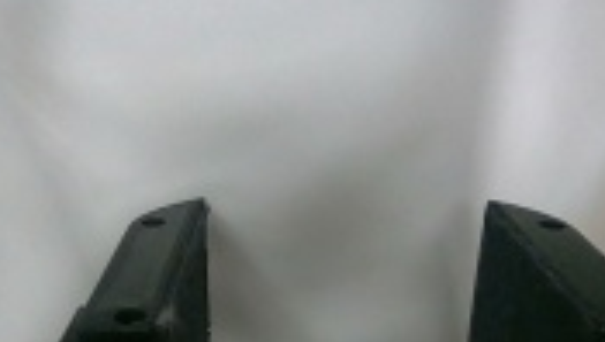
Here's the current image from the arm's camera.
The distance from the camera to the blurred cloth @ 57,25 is 6.9 inches.
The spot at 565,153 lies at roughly 6.6 inches from the camera.
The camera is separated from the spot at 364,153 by 6.3 inches.
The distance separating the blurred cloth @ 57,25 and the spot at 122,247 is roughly 3.8 inches.
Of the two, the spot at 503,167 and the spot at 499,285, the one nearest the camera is the spot at 499,285.
